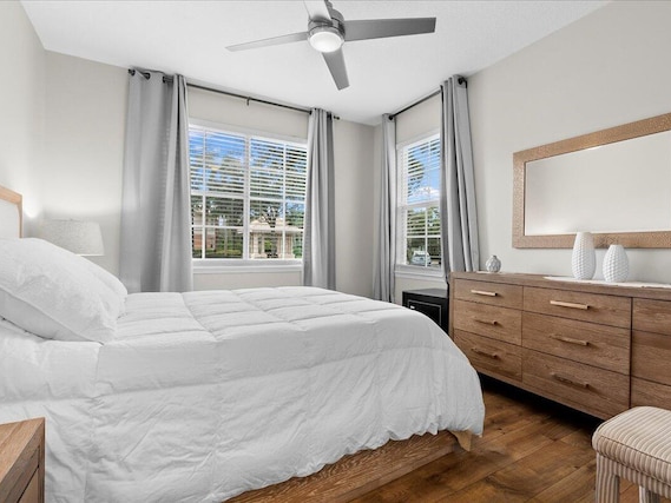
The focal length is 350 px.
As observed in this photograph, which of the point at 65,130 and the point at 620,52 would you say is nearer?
the point at 620,52

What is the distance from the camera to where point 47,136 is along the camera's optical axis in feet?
10.1

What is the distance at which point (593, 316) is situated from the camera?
1.91m

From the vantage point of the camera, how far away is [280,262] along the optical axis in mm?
4171

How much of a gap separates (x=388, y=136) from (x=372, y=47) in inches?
58.1

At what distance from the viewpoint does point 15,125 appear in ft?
7.86

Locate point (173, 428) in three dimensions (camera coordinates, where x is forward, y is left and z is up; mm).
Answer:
(1076, 491, -538)

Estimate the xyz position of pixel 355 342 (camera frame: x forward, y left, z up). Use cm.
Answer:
(146, -8, -37)

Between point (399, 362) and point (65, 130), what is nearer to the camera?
point (399, 362)

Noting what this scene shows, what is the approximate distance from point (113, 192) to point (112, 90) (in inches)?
37.5

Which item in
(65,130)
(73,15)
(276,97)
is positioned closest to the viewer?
(73,15)

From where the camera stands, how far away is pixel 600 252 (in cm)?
237

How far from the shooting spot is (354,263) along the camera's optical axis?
463 cm

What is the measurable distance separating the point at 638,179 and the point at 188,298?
2.83 meters

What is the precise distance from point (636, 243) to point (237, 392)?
2.43m

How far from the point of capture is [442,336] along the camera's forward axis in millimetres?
1690

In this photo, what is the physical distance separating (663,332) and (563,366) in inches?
21.2

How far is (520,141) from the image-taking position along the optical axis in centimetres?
289

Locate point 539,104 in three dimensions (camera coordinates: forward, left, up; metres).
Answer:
(2.77, -1.59, 1.15)

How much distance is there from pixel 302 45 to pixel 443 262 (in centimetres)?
230

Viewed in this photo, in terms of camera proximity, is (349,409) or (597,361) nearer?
(349,409)

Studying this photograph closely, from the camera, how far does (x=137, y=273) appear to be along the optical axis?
3.29 m

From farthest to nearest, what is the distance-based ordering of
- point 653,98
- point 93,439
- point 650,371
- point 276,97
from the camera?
point 276,97 > point 653,98 > point 650,371 > point 93,439
